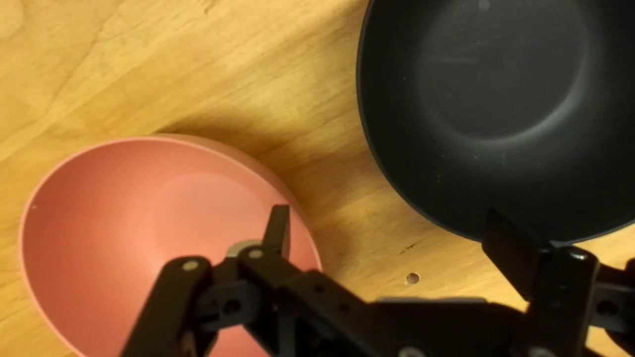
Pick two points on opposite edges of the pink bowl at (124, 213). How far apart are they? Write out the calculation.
Actual span ≈ 16.3 cm
Edges: (27, 284), (277, 179)
Span in pixels = √((277 - 27)² + (284 - 179)²) = 271 px
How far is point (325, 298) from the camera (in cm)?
8.7
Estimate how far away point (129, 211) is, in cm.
25.7
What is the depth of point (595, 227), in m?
0.185
